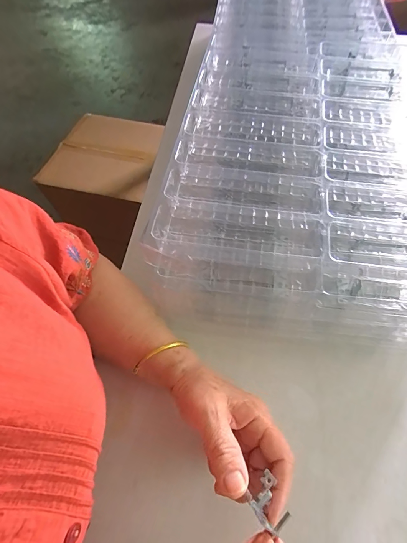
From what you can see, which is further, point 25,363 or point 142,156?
point 142,156

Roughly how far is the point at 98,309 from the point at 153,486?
20.0 cm

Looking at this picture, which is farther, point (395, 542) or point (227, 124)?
point (227, 124)

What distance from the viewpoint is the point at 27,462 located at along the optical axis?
0.186 meters

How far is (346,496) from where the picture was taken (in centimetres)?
28.0

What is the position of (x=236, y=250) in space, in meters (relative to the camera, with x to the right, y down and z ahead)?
(0.037, -0.021, 0.316)

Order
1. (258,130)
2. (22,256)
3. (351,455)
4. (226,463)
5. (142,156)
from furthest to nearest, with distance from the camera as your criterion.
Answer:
(142,156) > (258,130) > (351,455) > (22,256) > (226,463)

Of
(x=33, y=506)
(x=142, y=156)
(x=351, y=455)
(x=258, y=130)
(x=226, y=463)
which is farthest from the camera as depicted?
(x=142, y=156)

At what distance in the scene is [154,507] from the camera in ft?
0.988

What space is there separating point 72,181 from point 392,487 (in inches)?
39.81

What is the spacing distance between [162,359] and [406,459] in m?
0.289

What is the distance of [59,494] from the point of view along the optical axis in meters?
0.196

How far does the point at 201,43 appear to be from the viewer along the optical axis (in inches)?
32.23

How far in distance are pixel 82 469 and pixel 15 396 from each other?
0.240 feet

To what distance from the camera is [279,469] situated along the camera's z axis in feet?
0.761

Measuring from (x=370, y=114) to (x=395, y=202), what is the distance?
0.186 metres

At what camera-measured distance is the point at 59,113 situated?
191.7cm

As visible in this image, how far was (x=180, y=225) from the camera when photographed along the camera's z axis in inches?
13.01

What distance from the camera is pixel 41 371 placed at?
20.4 cm

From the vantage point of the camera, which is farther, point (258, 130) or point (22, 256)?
point (258, 130)

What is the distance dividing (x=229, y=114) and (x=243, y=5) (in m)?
0.408

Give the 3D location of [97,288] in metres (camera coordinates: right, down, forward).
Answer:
(-0.121, 0.022, 0.365)

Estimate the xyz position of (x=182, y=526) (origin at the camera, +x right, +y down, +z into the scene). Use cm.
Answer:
(-2.0, 25.8, 28.9)
